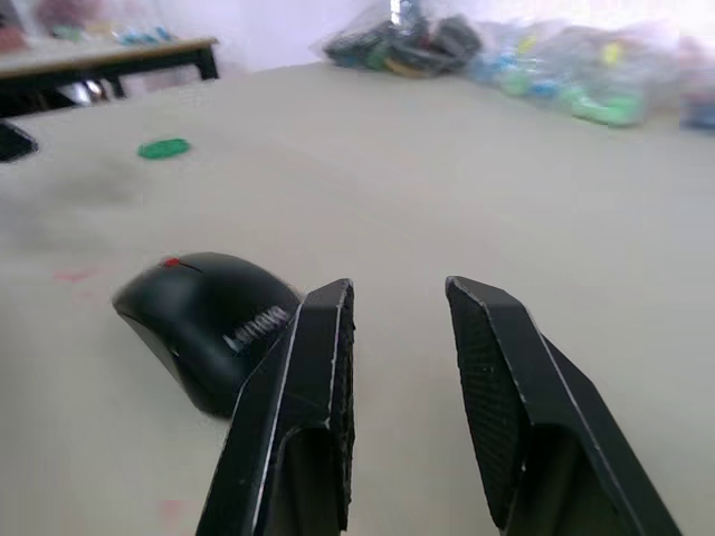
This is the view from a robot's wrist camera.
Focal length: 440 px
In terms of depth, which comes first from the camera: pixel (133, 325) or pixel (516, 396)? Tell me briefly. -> Closer: pixel (516, 396)
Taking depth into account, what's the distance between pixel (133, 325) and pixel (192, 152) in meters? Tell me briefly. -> 0.295 m or so.
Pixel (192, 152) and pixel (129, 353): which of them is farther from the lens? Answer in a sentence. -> Pixel (192, 152) lies farther out.
